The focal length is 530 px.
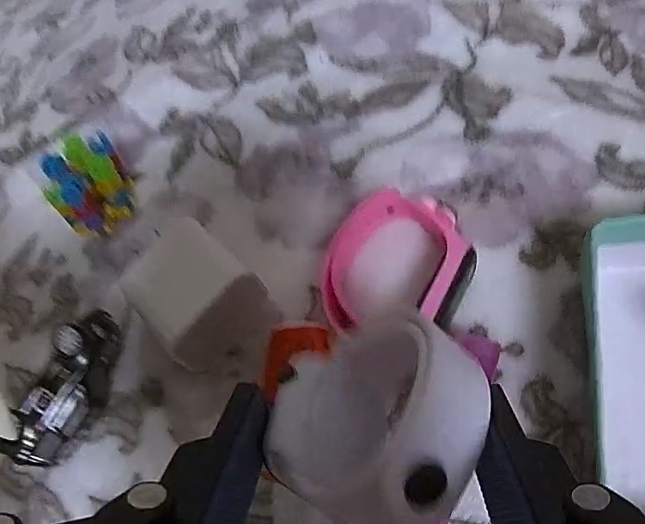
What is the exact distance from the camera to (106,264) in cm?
23.7

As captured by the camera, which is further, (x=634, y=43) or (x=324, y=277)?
(x=634, y=43)

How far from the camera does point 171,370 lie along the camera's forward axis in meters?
0.201

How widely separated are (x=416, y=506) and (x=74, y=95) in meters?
0.334

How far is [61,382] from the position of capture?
0.181 m

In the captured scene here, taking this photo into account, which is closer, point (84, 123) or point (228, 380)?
point (228, 380)

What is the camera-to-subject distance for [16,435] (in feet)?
0.544

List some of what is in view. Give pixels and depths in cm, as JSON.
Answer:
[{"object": "black toy car", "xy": [69, 382], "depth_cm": 18.2}, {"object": "white charger block", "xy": [198, 305], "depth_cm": 18.0}, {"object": "pink watch", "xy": [396, 262], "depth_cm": 19.6}, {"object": "teal-rimmed tray", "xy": [598, 339], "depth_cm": 13.3}]

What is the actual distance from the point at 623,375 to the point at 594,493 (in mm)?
96

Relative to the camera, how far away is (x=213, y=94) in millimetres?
269

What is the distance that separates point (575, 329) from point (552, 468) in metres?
0.097

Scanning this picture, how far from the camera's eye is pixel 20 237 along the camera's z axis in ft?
0.873

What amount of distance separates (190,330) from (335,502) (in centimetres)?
9.9

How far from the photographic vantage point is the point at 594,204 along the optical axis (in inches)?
7.21

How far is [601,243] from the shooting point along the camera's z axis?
150 millimetres

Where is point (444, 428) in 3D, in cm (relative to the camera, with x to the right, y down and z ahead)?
(2.2, 3.1, 9.3)

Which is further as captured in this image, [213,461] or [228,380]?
[228,380]

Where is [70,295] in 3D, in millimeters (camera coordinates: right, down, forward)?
(-122, 16, 235)
